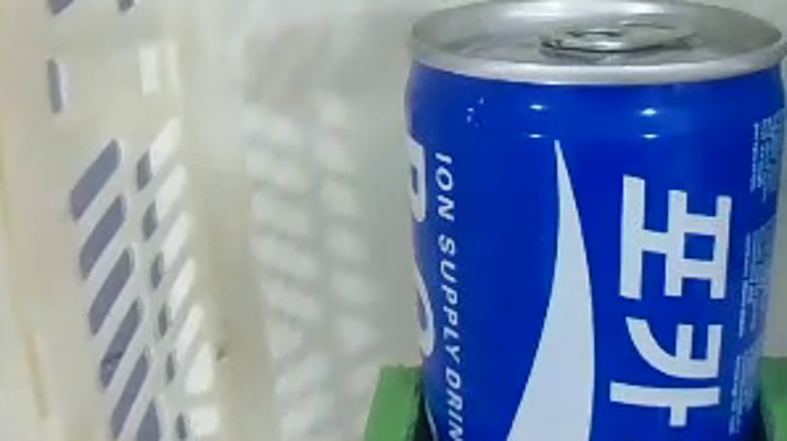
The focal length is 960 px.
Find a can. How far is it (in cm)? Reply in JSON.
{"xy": [595, 135], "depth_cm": 10.5}
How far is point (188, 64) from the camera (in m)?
0.224
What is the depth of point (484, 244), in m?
0.113
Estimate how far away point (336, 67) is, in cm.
22.9
